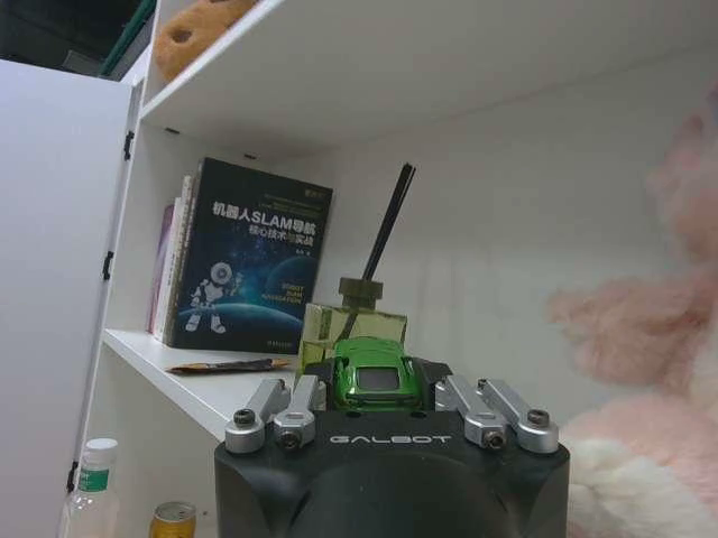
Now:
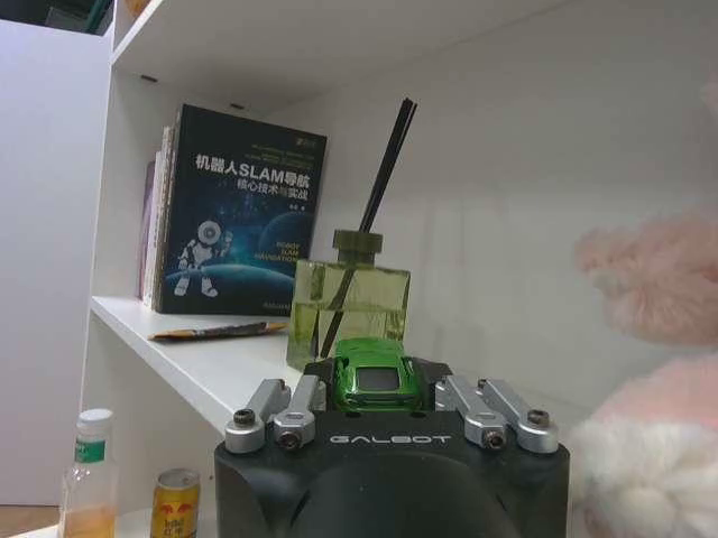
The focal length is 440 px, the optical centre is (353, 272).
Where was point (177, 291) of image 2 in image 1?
[188, 327]
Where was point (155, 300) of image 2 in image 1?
[166, 335]
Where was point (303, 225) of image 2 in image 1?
[308, 269]
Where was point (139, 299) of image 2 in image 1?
[150, 334]
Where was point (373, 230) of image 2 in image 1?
[374, 278]
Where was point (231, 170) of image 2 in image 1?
[244, 217]
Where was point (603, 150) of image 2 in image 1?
[575, 216]
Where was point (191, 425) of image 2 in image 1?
[189, 459]
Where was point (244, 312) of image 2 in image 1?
[250, 349]
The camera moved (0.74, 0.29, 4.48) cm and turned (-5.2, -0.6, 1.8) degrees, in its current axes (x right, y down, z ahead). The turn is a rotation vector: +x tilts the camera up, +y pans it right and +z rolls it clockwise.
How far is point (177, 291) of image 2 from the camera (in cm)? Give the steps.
Match in image 1: (188, 327)
Lens distortion: small
Without the rotation = (188, 327) rotated by (5.2, 0.6, -1.8) degrees = (196, 292)
Shift in x = 196 - 177 = 19 px
Pixels from centre = 196 - 353 = -157 px
Depth = (focal length * move right - pixels from centre * move ahead) / shift = (440 * 0.74 - (-157) * 4.48) / 19 = (325.6 - (-703.36)) / 19 = 1028.96 / 19 = 54.2 cm
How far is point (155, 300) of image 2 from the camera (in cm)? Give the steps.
Match in image 1: (166, 335)
Lens distortion: small
Without the rotation = (166, 335) rotated by (5.2, 0.6, -1.8) degrees = (175, 300)
Shift in x = 175 - 155 = 20 px
Pixels from centre = 175 - 353 = -178 px
Depth = (focal length * move right - pixels from centre * move ahead) / shift = (440 * 0.74 - (-178) * 4.48) / 20 = (325.6 - (-797.44)) / 20 = 1123.04 / 20 = 56.2 cm
